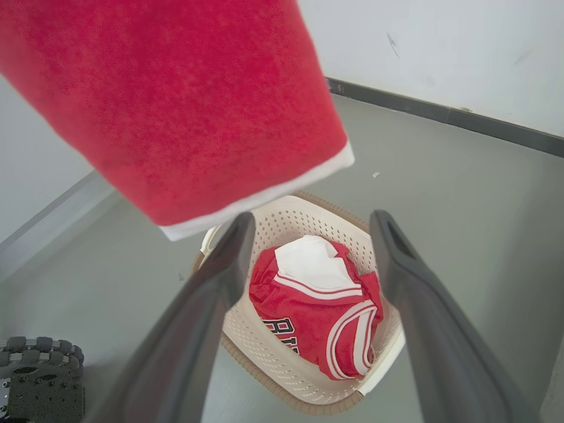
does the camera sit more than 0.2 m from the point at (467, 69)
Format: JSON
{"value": true}
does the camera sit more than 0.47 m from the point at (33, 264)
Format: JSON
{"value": true}
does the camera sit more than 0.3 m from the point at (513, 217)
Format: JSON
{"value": true}
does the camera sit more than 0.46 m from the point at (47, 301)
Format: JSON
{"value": true}
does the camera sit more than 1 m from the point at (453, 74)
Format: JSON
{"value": false}
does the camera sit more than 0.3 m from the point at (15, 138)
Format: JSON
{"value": true}
